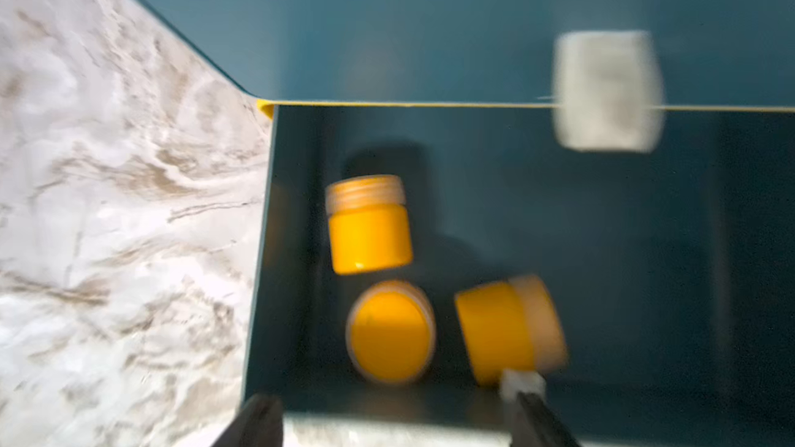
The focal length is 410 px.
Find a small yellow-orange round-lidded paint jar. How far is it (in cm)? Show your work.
Pixel: (366, 202)
Endpoints: (328, 229), (407, 218)
Size in the image = √((407 − 328)² + (229 − 218)²) = 80 px
Physical size ≈ 3.2 cm
Distance = focal length × physical size / size in the image = 410 × 3.2 / 80 = 16.4 cm
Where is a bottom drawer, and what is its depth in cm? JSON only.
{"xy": [684, 248], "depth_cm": 18.3}
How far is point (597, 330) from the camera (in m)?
0.181
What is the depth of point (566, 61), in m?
0.085
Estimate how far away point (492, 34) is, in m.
0.086
